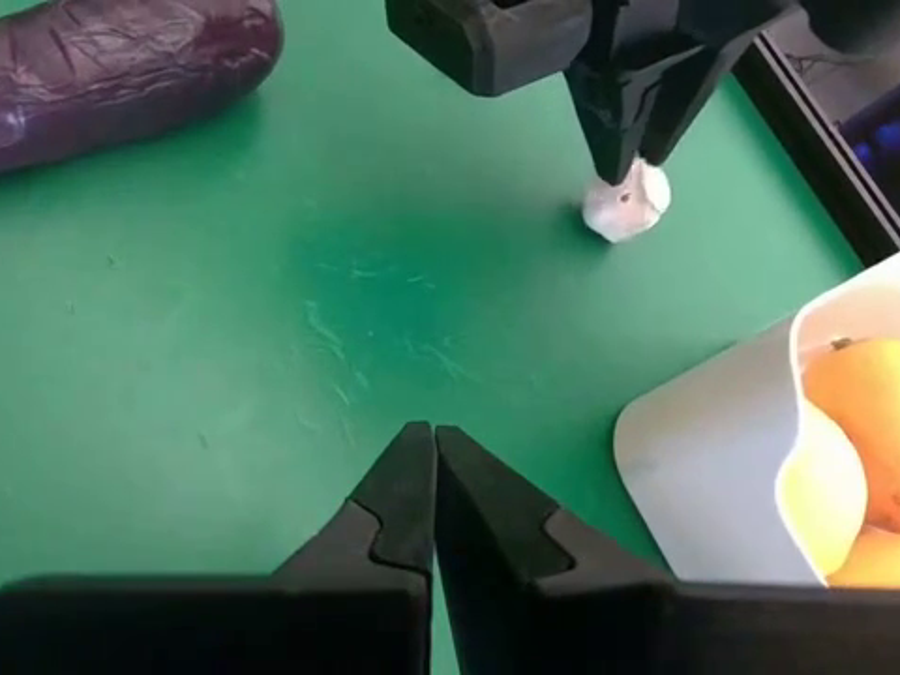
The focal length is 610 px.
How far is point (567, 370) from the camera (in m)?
0.231
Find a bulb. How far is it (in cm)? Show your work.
Position in the image: (625, 203)
Edges: (587, 224), (666, 180)
Apparent span = √((666 - 587)² + (224 - 180)²) = 90 px
Actual span ≈ 3.5 cm
Depth = focal length · actual span / apparent span = 610 · 3.5 / 90 = 23.7 cm
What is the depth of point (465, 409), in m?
0.209
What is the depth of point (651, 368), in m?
0.246
